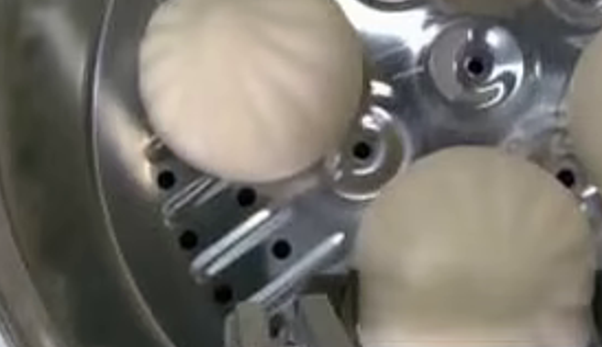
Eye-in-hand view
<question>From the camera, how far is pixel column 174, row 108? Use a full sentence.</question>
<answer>Pixel column 174, row 108 lies at roughly 23.9 cm from the camera.</answer>
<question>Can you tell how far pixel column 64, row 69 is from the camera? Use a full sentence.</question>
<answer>The camera's distance to pixel column 64, row 69 comes out to 26.1 cm.</answer>
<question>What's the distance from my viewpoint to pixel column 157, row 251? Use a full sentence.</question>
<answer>Looking through the camera, pixel column 157, row 251 is about 26.6 cm away.</answer>
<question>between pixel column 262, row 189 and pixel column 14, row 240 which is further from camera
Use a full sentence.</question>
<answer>For pixel column 262, row 189 versus pixel column 14, row 240, the deeper object is pixel column 262, row 189.</answer>
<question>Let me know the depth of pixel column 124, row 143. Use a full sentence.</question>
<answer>The camera is separated from pixel column 124, row 143 by 27.6 cm.</answer>
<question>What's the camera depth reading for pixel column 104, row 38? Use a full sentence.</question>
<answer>The camera sees pixel column 104, row 38 at a depth of 27.8 cm.</answer>
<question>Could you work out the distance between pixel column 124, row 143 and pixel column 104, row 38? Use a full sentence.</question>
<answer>Going straight from pixel column 124, row 143 to pixel column 104, row 38 covers 4.0 cm.</answer>
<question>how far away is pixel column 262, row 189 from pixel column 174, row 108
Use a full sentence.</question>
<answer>Measured point to point, pixel column 174, row 108 and pixel column 262, row 189 are 4.6 cm apart.</answer>
